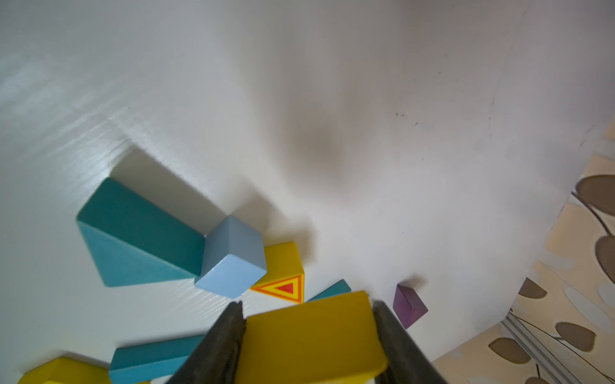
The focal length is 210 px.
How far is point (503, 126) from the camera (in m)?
0.169
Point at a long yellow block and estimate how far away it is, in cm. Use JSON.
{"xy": [312, 341], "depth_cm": 7.9}
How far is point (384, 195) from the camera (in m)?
0.170
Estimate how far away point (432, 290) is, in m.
0.313
